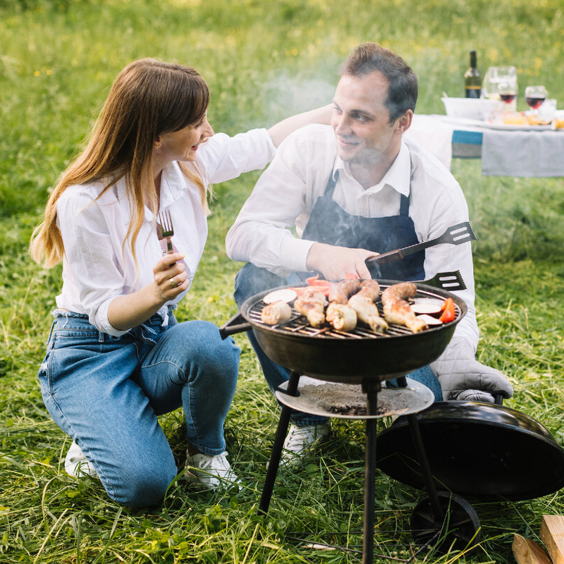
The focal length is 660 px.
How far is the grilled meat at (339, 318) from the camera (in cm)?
202.3
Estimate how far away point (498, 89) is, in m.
5.207
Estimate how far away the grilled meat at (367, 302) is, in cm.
211.3
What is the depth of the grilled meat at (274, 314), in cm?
208.4
